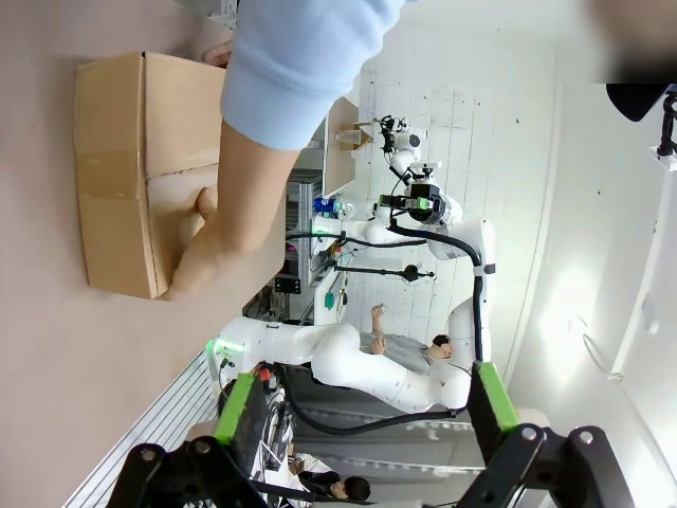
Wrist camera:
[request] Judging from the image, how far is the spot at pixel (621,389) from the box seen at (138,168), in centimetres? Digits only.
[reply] 223.0
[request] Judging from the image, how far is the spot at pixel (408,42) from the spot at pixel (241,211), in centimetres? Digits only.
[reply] 284.5
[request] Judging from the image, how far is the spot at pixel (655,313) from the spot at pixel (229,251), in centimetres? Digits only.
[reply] 192.7
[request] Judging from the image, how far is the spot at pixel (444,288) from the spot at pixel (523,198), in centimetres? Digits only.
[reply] 100.3
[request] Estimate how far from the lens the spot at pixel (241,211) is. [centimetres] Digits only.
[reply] 31.7
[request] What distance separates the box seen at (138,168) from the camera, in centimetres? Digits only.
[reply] 30.6
